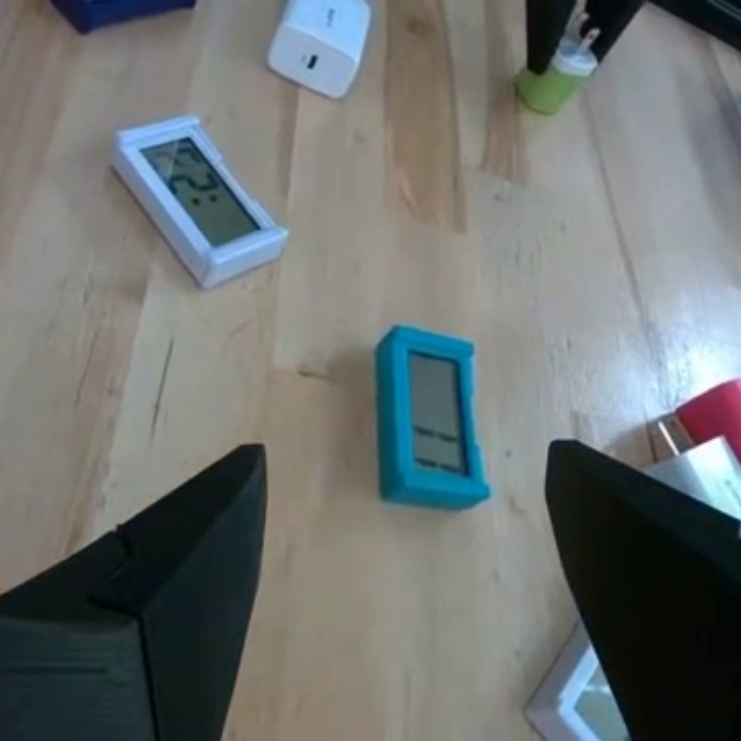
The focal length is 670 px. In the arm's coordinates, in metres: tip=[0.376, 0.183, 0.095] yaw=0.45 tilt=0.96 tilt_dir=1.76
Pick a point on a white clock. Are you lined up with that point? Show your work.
White clock: pixel (198, 196)
Spot straight below the gripper: (264, 614)
Error right in the image ~ -0.040 m
Error up in the image ~ 0.136 m
Image right, in the arm's axes = (cos(yaw), sin(yaw)) = (cos(0.45), sin(0.45)) = (0.900, 0.435)
Image up, in the arm's axes = (-sin(yaw), cos(yaw)) = (-0.435, 0.900)
Move = error right * image right + error up * image up = -0.040 * (0.900, 0.435) + 0.136 * (-0.435, 0.900) = (-0.095, 0.105) m
New position = tip + move = (0.376, 0.183) + (-0.095, 0.105) = (0.281, 0.288) m
Distance to move = sqrt((-0.095)**2 + 0.105**2) = 0.142 m
Lined up (within 0.02 m)? 0.142 >= 0.02, so no
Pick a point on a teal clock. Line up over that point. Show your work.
Teal clock: pixel (433, 418)
Spot straight below the gripper: (264, 614)
Error right in the image ~ 0.055 m
Error up in the image ~ 0.070 m
Image right, in the arm's axes = (cos(yaw), sin(yaw)) = (cos(0.45), sin(0.45)) = (0.900, 0.435)
Image up, in the arm's axes = (-sin(yaw), cos(yaw)) = (-0.435, 0.900)
Move = error right * image right + error up * image up = 0.055 * (0.900, 0.435) + 0.070 * (-0.435, 0.900) = (0.019, 0.087) m
New position = tip + move = (0.376, 0.183) + (0.019, 0.087) = (0.395, 0.270) m
Distance to move = sqrt(0.019**2 + 0.087**2) = 0.089 m
Lined up before moving (within 0.02 m)? 0.089 >= 0.02, so no
